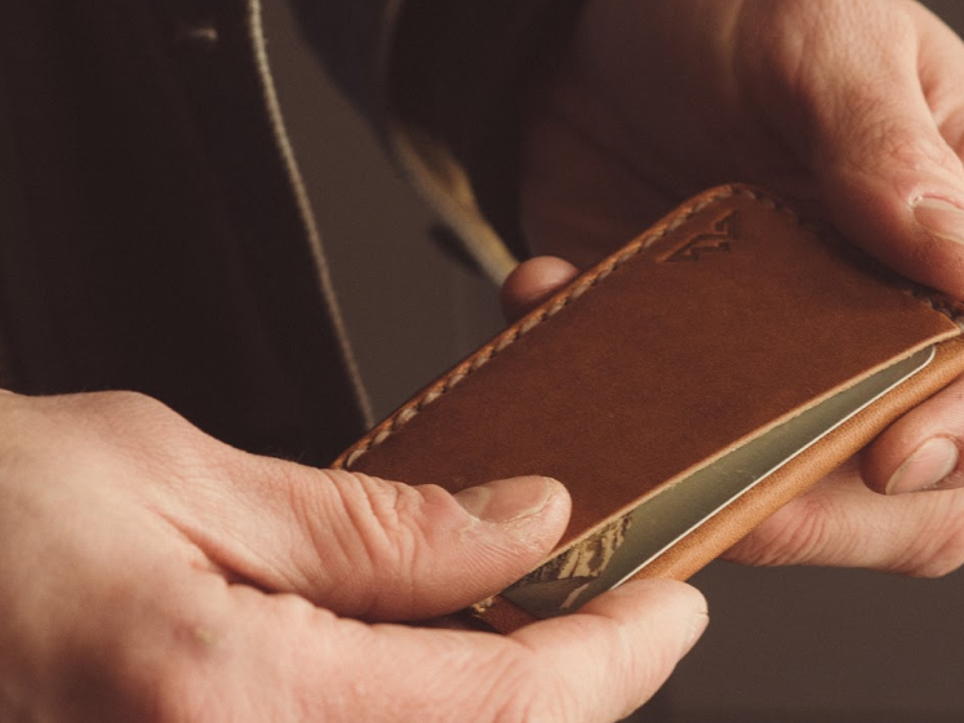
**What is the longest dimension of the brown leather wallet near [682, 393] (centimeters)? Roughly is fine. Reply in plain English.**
In the real world, the longest dimension of the brown leather wallet near [682, 393] is about 9 cm.

